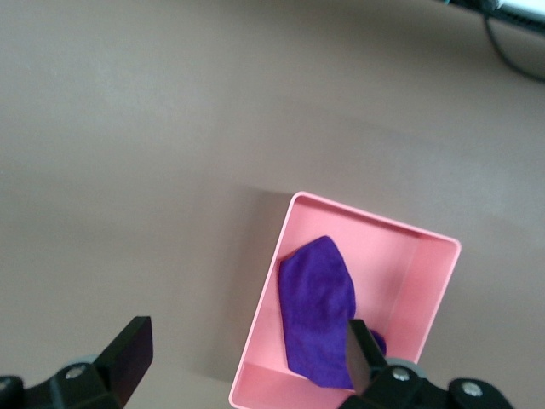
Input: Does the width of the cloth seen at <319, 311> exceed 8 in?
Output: no
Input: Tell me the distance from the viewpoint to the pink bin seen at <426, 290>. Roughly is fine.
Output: 19 in
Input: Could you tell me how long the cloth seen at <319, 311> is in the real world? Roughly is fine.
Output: 10 in
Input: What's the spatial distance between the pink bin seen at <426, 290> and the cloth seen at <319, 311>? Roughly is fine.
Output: 7 in
